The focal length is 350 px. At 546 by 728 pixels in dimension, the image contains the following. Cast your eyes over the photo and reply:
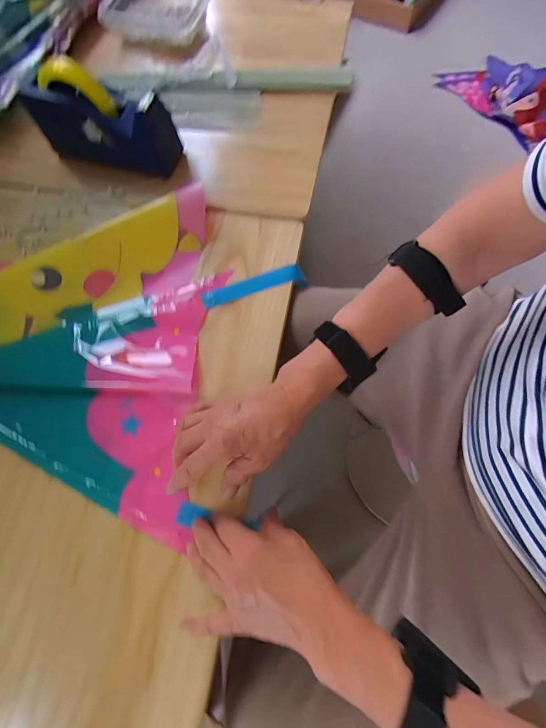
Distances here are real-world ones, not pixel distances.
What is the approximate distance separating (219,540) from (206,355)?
0.701 ft

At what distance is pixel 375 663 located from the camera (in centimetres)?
24.5

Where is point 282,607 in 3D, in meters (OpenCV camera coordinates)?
(0.008, 0.194, 0.279)

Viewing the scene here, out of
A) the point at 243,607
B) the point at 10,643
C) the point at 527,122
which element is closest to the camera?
the point at 243,607

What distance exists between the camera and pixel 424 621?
337 mm

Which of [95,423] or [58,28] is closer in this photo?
[95,423]

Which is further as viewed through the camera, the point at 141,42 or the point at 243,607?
the point at 141,42

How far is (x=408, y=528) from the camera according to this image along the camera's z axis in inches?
15.32

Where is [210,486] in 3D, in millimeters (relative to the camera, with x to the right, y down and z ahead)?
(-69, 135, 385)

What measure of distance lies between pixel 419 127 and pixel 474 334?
1139mm

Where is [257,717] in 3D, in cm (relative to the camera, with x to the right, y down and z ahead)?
(-1.6, 35.2, 34.8)

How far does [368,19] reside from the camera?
1.18 meters

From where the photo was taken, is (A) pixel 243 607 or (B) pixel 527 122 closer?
(A) pixel 243 607

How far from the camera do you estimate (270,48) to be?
625 mm

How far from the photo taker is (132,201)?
0.53m

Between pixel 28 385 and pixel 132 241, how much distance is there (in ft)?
0.76

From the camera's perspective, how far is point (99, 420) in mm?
426

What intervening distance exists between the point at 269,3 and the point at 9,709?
1.12 m

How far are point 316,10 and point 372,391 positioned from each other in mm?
721

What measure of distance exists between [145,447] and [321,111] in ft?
1.88

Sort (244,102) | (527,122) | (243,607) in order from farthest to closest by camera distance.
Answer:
(527,122)
(244,102)
(243,607)

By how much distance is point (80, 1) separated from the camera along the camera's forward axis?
64.5cm

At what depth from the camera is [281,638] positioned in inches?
11.32
